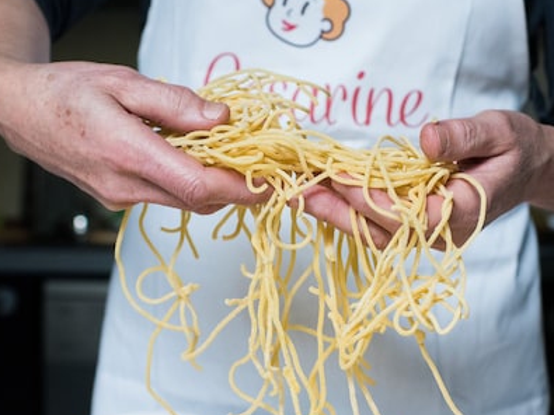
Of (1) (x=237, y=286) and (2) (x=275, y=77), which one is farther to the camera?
(1) (x=237, y=286)

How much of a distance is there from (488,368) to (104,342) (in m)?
0.37

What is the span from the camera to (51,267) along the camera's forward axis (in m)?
2.10

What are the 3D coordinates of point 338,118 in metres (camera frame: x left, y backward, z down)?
(-0.06, -1.03, -0.08)

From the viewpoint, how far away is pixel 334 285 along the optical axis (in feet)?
2.56

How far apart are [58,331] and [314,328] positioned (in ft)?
3.83

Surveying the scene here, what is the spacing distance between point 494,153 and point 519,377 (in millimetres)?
400

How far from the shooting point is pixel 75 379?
209 centimetres

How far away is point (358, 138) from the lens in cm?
103

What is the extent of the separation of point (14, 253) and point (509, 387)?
4.13 feet

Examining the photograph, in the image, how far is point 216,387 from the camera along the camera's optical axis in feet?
3.40

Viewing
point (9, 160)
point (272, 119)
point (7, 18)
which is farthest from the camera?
point (9, 160)

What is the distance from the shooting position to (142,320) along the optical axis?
1078 mm

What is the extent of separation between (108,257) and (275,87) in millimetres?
1081

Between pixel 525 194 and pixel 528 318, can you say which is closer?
pixel 525 194

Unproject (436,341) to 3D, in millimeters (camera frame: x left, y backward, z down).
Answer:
(-149, -1047, 125)

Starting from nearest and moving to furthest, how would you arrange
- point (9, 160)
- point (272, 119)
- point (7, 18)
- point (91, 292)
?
point (272, 119) → point (7, 18) → point (91, 292) → point (9, 160)

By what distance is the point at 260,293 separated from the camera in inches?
31.1

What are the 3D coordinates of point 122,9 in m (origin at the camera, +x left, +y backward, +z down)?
(0.37, -2.82, -0.48)

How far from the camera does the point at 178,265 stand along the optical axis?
1.06 metres

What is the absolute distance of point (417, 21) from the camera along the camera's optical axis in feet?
3.42

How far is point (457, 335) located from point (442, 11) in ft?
0.99

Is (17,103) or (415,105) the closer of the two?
(17,103)
